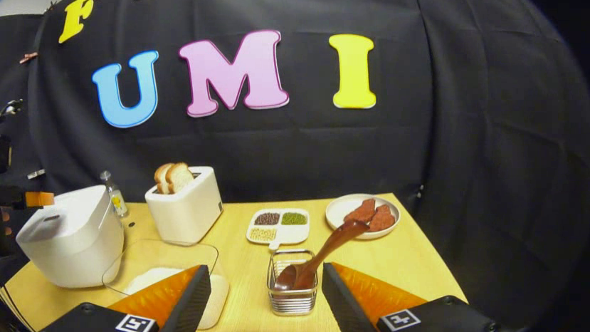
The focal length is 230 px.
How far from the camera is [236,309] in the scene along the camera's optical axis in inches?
12.80

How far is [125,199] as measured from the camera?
795 millimetres

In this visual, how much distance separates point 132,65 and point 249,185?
708mm

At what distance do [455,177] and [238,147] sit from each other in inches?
33.74

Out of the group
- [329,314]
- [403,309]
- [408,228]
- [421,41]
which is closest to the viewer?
[403,309]

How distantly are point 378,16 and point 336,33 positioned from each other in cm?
22.7

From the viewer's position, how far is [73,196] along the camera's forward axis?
1.374 feet

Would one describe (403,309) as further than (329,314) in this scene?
No

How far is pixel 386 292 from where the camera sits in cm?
9.7

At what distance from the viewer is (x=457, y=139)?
0.72 metres

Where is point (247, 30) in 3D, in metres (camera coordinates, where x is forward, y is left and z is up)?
(0.652, 0.146, 0.532)

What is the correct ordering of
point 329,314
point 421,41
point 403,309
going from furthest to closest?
point 421,41 > point 329,314 > point 403,309

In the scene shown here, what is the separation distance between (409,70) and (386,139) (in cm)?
33.7

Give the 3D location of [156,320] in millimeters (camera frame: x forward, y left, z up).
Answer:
(63, 57, -78)

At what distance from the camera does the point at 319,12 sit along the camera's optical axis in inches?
25.77

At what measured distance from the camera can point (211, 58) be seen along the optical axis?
67.0 cm

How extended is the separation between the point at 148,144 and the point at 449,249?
1332 millimetres

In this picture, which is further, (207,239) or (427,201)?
(427,201)

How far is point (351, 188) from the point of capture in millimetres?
896

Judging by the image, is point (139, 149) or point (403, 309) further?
point (139, 149)

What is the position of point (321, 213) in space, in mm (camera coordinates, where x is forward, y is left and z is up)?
(660, -80, -157)

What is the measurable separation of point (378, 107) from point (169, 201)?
772 mm

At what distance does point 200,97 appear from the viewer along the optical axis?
2.337 feet
